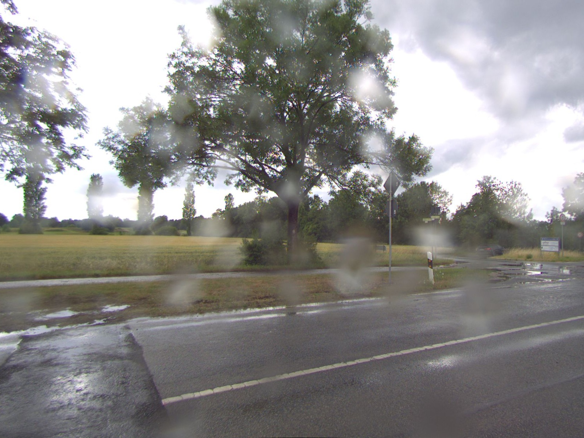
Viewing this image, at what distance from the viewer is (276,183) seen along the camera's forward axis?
16.1m

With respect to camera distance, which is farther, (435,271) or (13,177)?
(13,177)

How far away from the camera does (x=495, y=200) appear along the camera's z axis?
51.5 metres

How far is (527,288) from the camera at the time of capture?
9104 mm

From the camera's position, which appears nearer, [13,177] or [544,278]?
[544,278]

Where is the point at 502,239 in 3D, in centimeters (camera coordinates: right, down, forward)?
(3010, 281, 5043)

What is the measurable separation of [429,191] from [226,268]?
2142 inches

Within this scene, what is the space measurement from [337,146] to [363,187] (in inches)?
233

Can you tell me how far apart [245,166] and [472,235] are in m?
46.6

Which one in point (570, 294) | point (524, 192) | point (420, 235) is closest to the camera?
point (570, 294)

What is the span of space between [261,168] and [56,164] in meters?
9.12

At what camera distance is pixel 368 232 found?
7754 centimetres

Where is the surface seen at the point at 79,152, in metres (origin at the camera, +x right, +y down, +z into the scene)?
(-9.47, -2.85, 16.34)

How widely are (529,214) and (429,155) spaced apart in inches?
1708

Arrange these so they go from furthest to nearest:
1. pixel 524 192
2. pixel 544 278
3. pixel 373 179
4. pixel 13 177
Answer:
1. pixel 524 192
2. pixel 373 179
3. pixel 13 177
4. pixel 544 278

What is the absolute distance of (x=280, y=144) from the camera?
55.9 ft

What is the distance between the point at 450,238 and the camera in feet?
202

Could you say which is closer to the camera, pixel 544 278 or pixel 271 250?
pixel 544 278

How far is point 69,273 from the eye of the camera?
11.7 m

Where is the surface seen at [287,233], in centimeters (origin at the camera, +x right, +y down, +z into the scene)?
(-20, 70, 1809)

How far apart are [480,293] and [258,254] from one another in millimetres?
10857

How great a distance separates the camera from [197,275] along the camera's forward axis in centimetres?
1069

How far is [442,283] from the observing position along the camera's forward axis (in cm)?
1019
